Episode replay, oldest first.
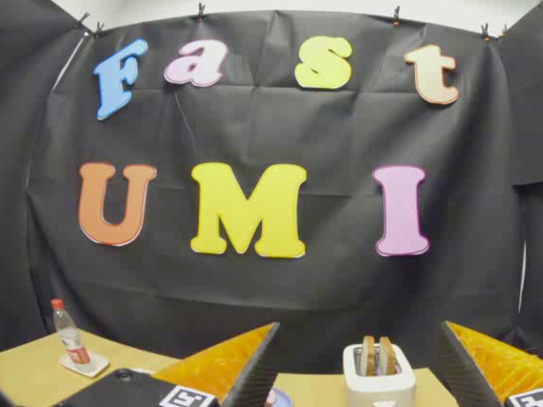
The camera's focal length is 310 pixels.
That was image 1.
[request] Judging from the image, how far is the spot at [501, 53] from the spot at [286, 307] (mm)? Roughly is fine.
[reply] Approximately 1240 mm.
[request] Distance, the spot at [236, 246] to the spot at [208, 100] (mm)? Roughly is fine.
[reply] Just about 538 mm.
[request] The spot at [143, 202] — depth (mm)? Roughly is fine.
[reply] That's 930 mm.
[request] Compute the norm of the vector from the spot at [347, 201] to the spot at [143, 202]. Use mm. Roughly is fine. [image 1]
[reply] About 637 mm apart.
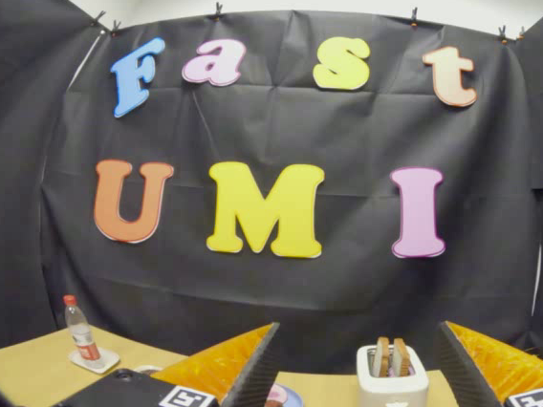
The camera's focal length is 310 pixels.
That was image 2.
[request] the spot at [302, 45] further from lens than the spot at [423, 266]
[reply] yep
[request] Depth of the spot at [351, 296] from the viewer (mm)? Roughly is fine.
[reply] Maybe 807 mm.
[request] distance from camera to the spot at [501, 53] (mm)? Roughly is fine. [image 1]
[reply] 752 mm from the camera.
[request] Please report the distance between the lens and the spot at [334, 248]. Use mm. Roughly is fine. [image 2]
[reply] I'd say 845 mm.
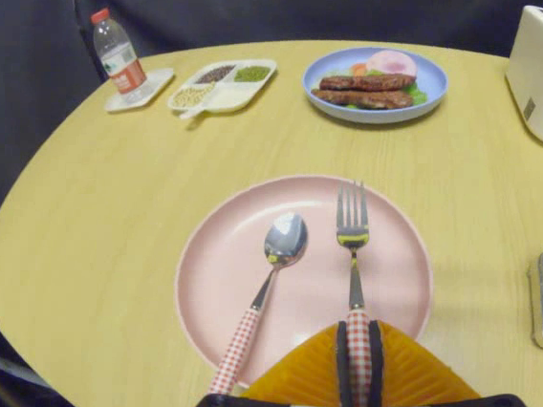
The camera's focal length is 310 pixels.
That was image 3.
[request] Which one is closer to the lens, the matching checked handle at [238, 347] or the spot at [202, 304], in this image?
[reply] The matching checked handle at [238, 347].
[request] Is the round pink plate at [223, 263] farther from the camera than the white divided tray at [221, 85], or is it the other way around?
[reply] The white divided tray is further away.
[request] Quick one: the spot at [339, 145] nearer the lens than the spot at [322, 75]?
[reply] yep
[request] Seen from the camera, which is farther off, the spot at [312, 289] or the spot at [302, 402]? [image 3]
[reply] The spot at [312, 289] is more distant.
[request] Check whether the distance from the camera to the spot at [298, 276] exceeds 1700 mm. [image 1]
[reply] nope
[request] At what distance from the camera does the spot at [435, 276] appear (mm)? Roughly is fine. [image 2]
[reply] Roughly 775 mm from the viewpoint.
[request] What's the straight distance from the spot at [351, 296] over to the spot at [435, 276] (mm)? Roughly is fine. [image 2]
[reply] I get 256 mm.
